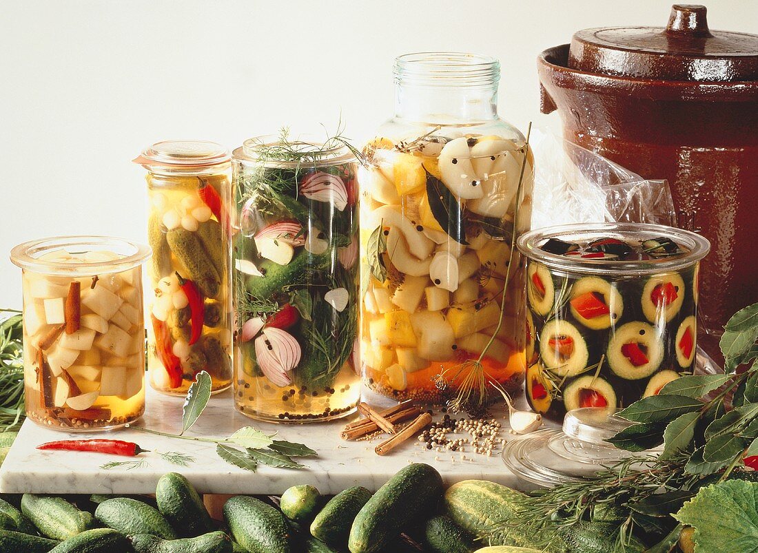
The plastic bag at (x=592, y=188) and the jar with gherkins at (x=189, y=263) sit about 35.6 centimetres from each other.
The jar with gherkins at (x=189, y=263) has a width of 6.4 centimetres.
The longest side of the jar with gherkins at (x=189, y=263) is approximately 20.7 centimetres.
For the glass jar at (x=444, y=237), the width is 13.2 centimetres.
